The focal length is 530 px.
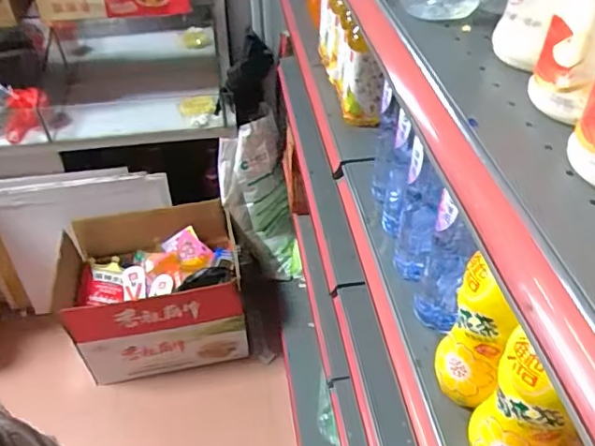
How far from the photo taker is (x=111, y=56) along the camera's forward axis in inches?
86.97

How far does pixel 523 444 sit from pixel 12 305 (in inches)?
82.51

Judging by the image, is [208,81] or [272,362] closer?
[272,362]

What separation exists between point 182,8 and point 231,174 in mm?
544

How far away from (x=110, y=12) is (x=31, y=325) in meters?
1.19

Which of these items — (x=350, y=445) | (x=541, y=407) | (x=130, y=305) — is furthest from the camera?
(x=130, y=305)

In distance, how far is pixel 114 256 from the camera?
1936 millimetres

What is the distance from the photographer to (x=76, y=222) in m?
1.89

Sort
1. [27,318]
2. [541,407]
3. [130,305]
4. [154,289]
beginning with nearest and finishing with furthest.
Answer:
[541,407], [130,305], [154,289], [27,318]

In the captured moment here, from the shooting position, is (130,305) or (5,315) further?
(5,315)

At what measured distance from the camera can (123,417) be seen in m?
1.88

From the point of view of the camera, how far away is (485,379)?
0.45 m

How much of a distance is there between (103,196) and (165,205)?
21.2 centimetres

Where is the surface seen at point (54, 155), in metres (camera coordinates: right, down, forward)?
(-0.795, -0.222, 1.732)

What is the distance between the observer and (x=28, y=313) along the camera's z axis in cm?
206.8

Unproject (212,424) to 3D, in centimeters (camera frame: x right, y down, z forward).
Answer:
(-29.4, 70.1, 183.9)

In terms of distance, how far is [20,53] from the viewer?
2114 millimetres

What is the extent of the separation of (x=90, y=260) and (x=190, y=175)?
1.545ft

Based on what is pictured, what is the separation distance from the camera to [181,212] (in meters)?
1.89

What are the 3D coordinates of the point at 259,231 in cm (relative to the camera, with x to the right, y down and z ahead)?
(-13.6, 3.2, 190.0)

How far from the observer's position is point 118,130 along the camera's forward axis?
1.73 metres

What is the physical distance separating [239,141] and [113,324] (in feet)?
2.31

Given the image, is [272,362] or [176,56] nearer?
[272,362]
